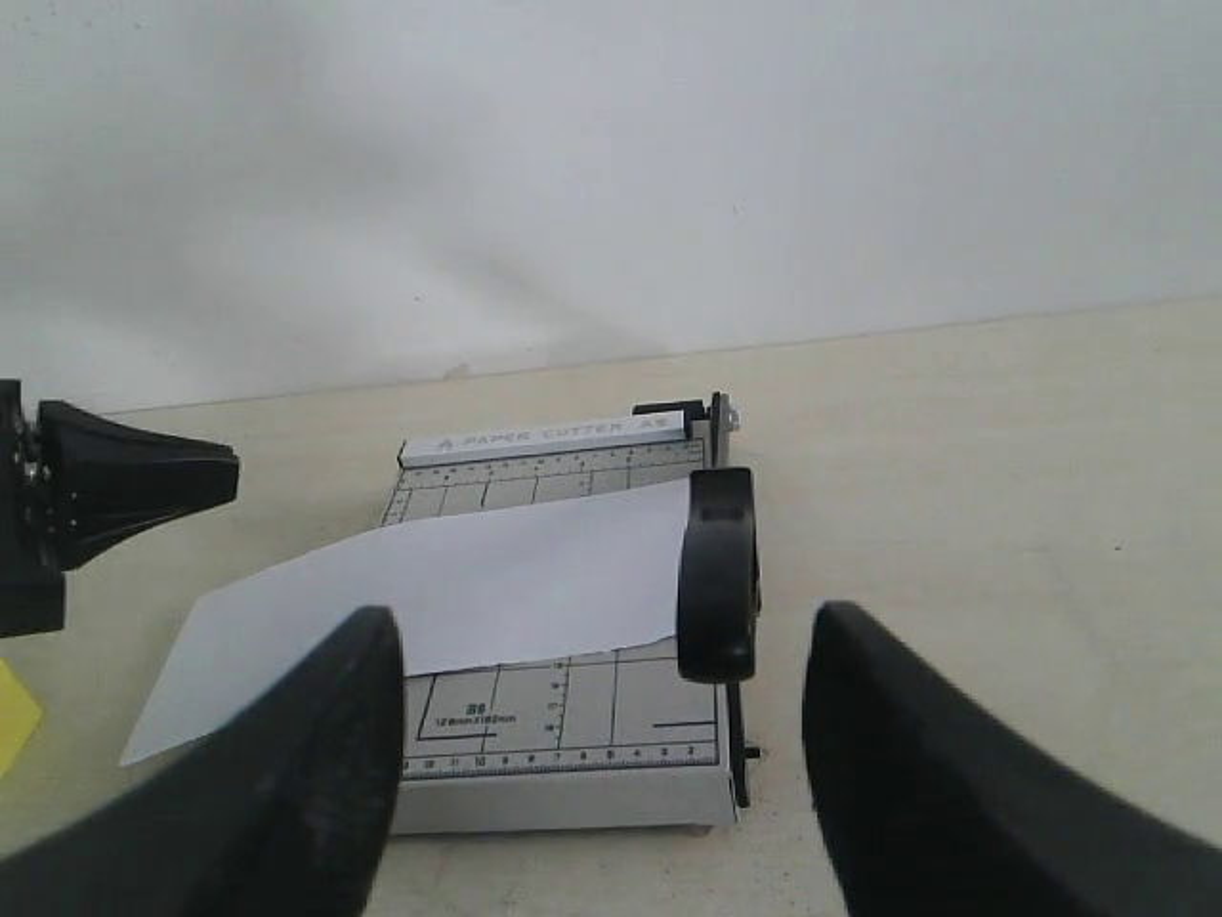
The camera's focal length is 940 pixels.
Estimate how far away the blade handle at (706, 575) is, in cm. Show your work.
Real size: about 1.9 cm
Opposite edges: (678, 575), (757, 575)
Size in the image = 757 - 678 = 79 px
Depth = focal length * real size / size in the image = 940 * 1.9 / 79 = 22.6 cm
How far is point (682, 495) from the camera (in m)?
0.468
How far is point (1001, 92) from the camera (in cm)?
54.1
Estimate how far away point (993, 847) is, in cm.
6.9
